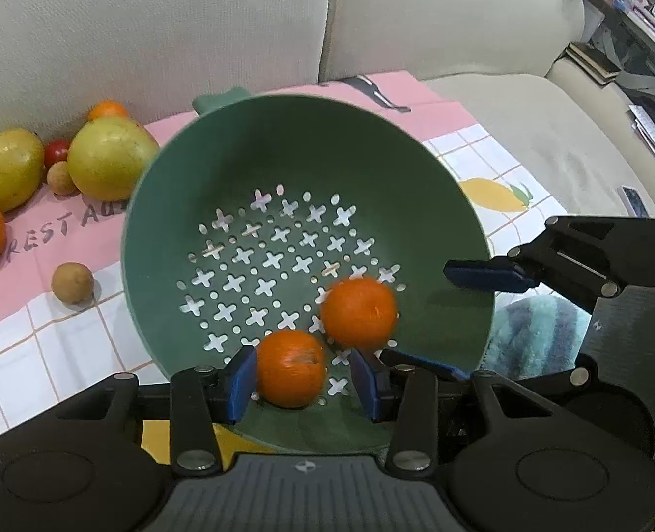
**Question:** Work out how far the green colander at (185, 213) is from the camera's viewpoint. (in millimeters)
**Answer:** About 201 mm.

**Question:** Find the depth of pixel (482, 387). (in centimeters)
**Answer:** About 8.9 cm.

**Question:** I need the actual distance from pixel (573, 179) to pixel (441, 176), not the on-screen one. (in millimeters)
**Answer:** Approximately 348 mm.

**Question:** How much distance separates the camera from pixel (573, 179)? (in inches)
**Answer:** About 16.7 in from the camera.

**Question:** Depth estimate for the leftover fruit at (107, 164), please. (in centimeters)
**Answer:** I'd say 20.4 cm.

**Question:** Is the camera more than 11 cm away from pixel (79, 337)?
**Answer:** yes

